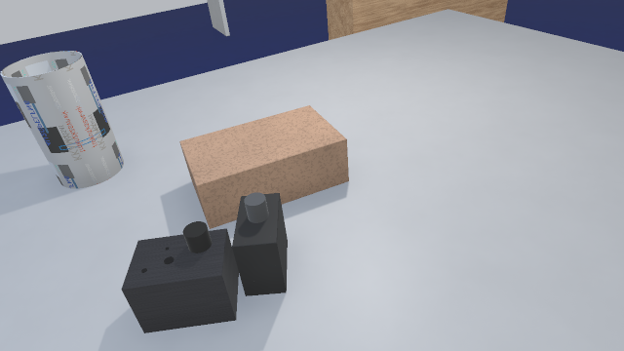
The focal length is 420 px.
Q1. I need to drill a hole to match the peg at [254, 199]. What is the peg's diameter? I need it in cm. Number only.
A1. 2.1

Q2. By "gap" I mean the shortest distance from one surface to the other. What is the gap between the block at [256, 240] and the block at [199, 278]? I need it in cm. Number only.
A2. 0.8

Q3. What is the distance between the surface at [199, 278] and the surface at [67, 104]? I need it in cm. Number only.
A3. 35.1

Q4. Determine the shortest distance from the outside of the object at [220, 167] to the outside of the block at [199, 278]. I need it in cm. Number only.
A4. 7.9

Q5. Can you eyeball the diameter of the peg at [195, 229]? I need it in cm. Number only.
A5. 2.3

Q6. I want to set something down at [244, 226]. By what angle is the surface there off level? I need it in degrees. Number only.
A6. 0

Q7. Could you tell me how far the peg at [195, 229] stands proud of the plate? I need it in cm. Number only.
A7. 2.0

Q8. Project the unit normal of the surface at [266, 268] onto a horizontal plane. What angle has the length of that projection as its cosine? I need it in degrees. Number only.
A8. 0

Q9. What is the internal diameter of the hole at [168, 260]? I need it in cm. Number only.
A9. 1.0

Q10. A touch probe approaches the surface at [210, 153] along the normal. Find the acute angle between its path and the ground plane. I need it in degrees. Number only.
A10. 90

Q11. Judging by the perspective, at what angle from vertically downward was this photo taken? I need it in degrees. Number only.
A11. 55

